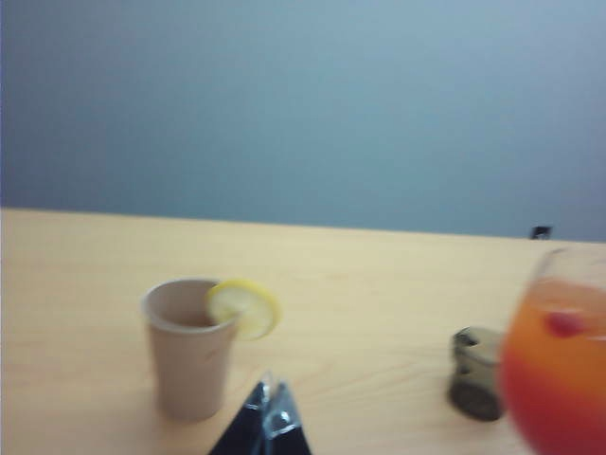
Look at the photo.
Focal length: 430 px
From the fingertips, the distance to the beige tumbler at x=188, y=346 comes to 9in.
